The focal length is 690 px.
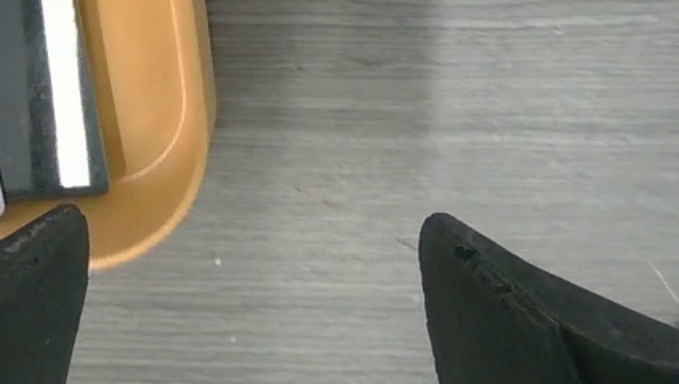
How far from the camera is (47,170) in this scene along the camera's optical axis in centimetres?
19.1

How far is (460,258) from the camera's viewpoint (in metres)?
0.119

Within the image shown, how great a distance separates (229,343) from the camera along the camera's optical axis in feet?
0.796

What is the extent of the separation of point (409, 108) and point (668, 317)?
0.384ft

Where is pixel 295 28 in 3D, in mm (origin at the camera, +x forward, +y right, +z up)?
(203, -13, 49)

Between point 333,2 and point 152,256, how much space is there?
10.2 centimetres

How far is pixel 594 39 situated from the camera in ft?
0.694

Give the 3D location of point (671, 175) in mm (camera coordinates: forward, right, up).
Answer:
(230, 104, 6)

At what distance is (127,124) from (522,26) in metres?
0.120

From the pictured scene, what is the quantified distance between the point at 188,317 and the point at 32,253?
5.19 inches

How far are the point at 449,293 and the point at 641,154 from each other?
5.02 inches

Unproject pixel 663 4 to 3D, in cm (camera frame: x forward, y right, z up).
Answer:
(20.9, 9.4, 5.5)

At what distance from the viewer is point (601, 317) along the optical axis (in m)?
0.090

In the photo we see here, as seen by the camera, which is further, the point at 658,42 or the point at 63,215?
the point at 658,42

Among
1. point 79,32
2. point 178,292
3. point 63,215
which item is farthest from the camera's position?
point 178,292

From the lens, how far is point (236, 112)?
8.34 inches

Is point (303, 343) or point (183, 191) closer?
point (183, 191)

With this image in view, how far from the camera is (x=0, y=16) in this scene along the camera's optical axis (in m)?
0.174

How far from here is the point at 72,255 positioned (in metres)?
0.132

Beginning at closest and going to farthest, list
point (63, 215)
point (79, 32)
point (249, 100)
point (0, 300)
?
1. point (0, 300)
2. point (63, 215)
3. point (79, 32)
4. point (249, 100)

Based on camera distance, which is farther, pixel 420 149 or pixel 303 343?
pixel 303 343

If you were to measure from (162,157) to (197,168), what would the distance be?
0.060 feet

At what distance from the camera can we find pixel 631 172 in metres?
0.228
